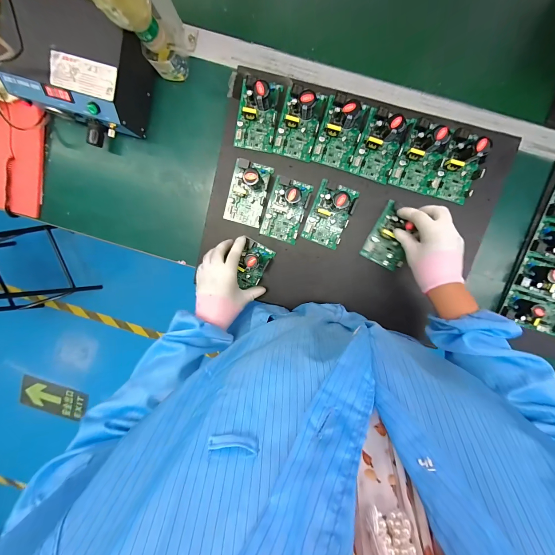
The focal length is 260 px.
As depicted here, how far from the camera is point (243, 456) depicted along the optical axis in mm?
160

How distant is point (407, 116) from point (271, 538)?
545mm

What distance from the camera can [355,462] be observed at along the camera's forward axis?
0.146 m

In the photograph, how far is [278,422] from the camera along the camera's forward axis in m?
0.176

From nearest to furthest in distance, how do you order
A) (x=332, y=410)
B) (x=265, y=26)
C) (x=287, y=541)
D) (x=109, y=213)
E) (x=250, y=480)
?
1. (x=287, y=541)
2. (x=250, y=480)
3. (x=332, y=410)
4. (x=265, y=26)
5. (x=109, y=213)

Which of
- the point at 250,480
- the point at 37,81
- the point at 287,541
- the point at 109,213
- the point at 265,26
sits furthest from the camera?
the point at 109,213

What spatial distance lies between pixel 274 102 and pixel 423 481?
0.513 m

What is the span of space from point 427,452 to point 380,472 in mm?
31

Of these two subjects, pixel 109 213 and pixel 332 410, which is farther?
pixel 109 213

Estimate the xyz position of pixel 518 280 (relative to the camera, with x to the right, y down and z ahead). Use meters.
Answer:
(0.480, 0.006, 0.514)

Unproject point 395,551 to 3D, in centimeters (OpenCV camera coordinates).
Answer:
(5.8, 13.6, 12.8)

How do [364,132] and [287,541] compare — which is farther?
[364,132]

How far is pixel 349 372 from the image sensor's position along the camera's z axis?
20.1cm

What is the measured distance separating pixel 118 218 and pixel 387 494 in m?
0.640

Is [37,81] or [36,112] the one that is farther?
[36,112]

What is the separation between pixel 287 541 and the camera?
0.124 meters

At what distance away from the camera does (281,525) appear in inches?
5.12

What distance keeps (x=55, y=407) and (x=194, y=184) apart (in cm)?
176.9

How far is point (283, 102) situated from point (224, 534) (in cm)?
53.8

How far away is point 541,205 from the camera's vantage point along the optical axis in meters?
0.498

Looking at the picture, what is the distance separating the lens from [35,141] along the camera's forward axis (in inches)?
20.61

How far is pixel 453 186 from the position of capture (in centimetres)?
44.9

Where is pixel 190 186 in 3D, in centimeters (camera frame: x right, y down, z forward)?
(-18.2, -19.0, 53.9)
